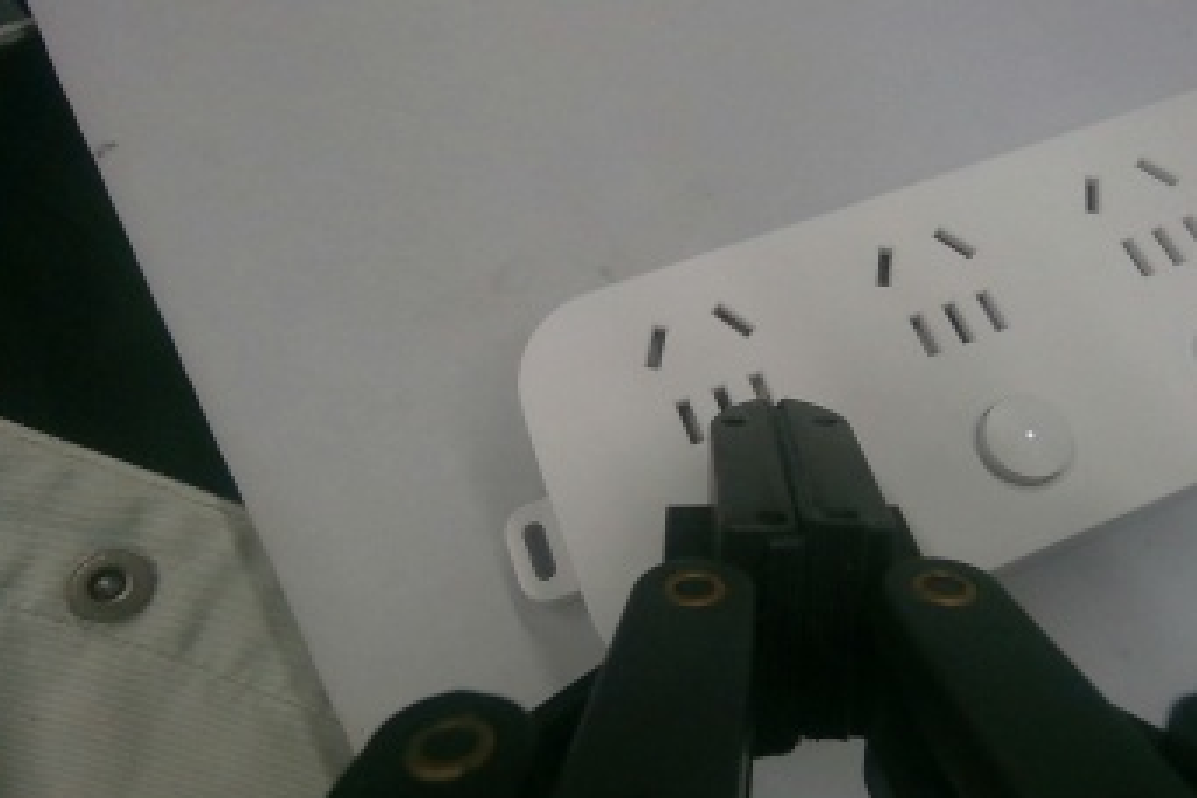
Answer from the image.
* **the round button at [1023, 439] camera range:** 119 millimeters.
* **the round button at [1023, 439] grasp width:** 14 millimeters.
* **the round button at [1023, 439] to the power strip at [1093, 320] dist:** 27 millimeters.
